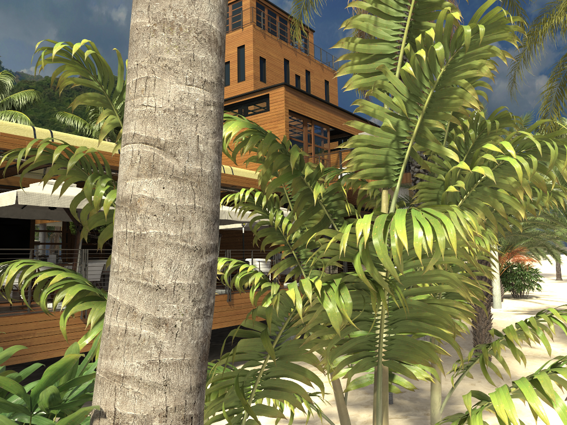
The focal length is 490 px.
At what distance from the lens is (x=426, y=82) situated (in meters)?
3.36

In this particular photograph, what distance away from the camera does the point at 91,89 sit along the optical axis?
39.6m

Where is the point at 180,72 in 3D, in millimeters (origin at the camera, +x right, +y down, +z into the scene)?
(-384, -487, 1824)

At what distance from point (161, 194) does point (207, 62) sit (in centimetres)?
55

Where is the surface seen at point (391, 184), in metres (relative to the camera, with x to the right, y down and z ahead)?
(0.75, -0.13, 3.43)

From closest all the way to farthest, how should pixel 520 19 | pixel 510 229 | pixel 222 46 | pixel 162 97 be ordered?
pixel 162 97, pixel 222 46, pixel 520 19, pixel 510 229

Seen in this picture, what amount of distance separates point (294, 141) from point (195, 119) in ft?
54.6

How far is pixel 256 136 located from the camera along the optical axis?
10.3 feet

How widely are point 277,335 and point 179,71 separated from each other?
71.3 inches

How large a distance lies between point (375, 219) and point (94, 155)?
181cm

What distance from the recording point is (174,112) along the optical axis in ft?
5.91

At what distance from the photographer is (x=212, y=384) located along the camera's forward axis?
4.43 meters

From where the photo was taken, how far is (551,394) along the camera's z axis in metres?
2.30

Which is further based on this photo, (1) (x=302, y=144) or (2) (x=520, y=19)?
(1) (x=302, y=144)

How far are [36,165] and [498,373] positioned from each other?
4.90 metres

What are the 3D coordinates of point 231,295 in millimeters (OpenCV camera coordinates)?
(-1167, 2089, 11064)

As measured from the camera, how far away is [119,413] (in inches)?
65.9

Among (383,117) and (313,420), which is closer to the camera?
(383,117)

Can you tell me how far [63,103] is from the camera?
37602mm

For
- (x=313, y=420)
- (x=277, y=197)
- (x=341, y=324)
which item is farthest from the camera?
(x=313, y=420)

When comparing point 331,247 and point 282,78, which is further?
point 282,78

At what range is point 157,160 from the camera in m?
1.76

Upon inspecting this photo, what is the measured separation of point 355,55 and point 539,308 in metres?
23.4
